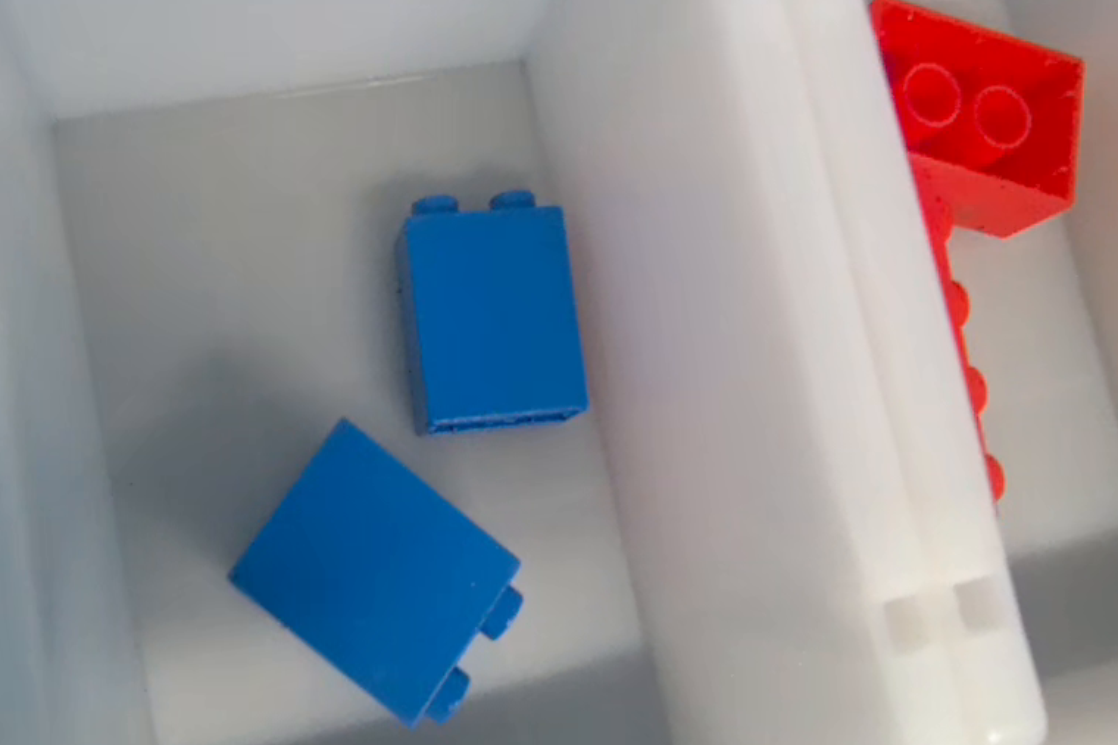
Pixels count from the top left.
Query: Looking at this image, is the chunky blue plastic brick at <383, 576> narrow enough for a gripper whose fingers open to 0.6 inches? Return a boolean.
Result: False
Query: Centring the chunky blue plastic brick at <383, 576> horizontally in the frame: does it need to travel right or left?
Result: Right
